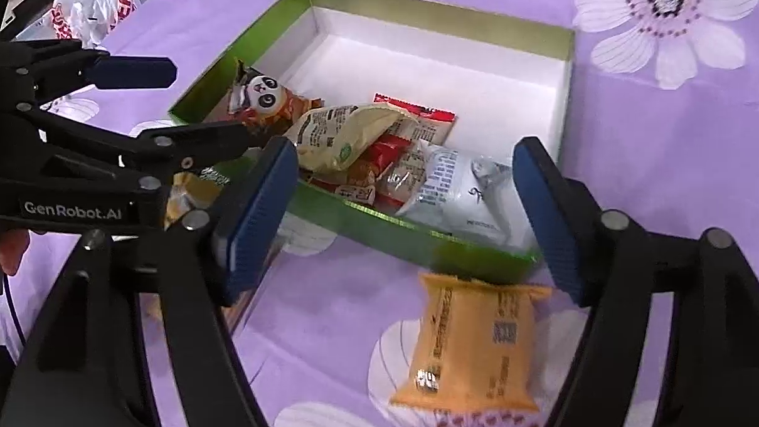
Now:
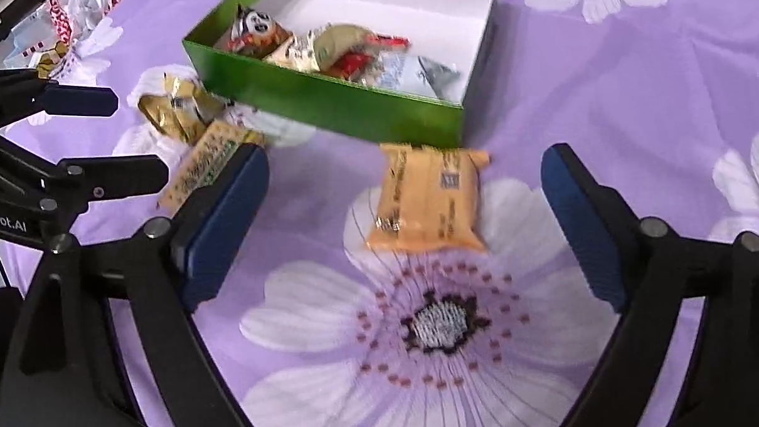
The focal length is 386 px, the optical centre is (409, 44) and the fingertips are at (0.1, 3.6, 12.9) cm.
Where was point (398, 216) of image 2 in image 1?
[438, 373]
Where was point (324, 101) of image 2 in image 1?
[347, 213]
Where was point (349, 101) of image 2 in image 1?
[379, 225]
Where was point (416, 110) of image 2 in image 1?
[469, 254]
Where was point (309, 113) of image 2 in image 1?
[327, 219]
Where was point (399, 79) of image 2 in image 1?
[445, 195]
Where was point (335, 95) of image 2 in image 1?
[362, 216]
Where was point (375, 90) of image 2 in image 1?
[413, 224]
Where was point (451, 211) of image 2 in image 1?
[503, 371]
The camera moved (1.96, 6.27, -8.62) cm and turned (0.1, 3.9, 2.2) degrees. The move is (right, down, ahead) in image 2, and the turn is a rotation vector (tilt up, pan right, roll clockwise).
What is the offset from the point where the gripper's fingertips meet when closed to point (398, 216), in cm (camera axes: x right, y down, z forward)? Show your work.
In image 1: (438, 373)
Lens distortion: too large to triangulate
Depth ≈ 23.4 cm
Right of the camera ≈ -0.7 cm
Down from the camera ≈ 11.2 cm
From the fingertips = (right, down, depth) - fingertips = (-0.7, 11.2, 23.4) - (0.1, 3.6, 12.9) = (-0.8, 7.6, 10.5) cm
Between the fingers? no
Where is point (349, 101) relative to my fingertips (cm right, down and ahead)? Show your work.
In image 1: (379, 225)
Lens distortion: too large to triangulate
Depth ≈ 28.5 cm
Right of the camera ≈ -4.6 cm
Down from the camera ≈ 4.3 cm
From the fingertips = (right, down, depth) - fingertips = (-4.6, 4.3, 28.5) - (0.1, 3.6, 12.9) = (-4.7, 0.7, 15.6) cm
Between the fingers? no
